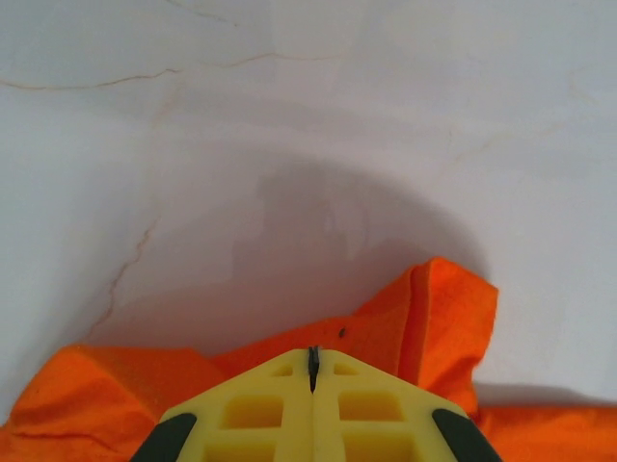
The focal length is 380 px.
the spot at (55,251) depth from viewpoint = 0.164 meters
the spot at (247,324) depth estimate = 0.171 meters
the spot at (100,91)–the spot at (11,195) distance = 0.059 meters
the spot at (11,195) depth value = 0.160 meters
